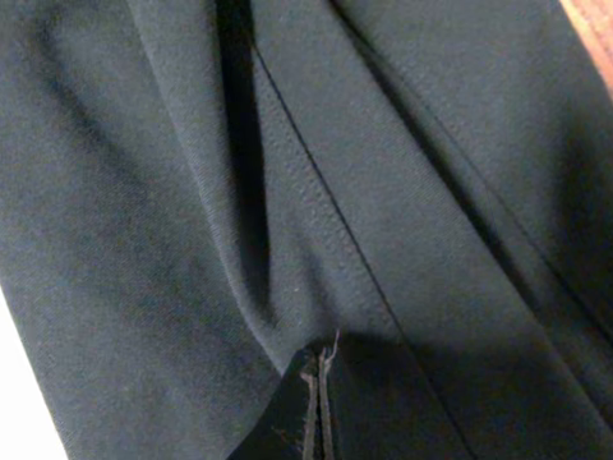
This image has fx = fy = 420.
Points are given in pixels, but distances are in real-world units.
(1) Checking: how far is the spot at pixel column 55, row 198 from the spot at pixel column 5, row 391?
Solution: My estimate is 2.5 inches.
(2) Any idea how far the spot at pixel column 379, row 111 is from the spot at pixel column 558, row 376?
Solution: About 3.4 inches, straight-line.
(3) Kindly provide the distance between the spot at pixel column 3, row 394 and the spot at pixel column 233, row 440.
Solution: It's about 3.0 inches.
(4) i need the depth for the spot at pixel column 181, row 69
Solution: 4.3 inches or so.
(5) Tell me: the spot at pixel column 5, row 391 or the spot at pixel column 233, row 440, which is nearer the camera?
Solution: The spot at pixel column 233, row 440 is the nearer one.
